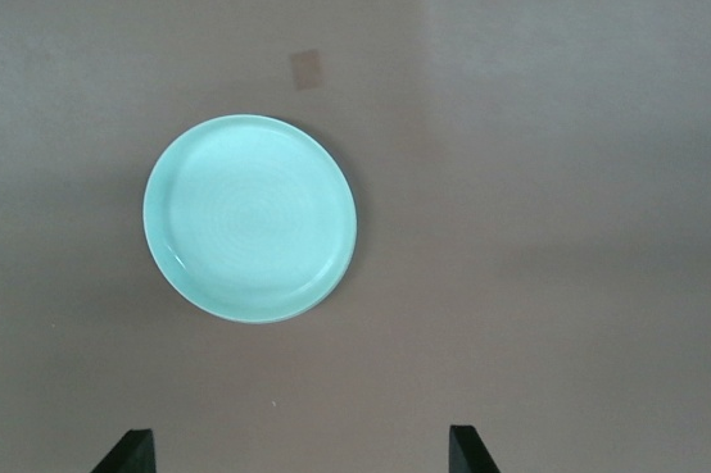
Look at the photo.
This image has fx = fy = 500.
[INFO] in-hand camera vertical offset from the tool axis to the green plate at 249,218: up: 6 cm
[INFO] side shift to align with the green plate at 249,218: left: 7 cm
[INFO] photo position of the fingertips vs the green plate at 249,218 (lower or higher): lower
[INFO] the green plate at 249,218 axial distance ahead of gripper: 29 cm
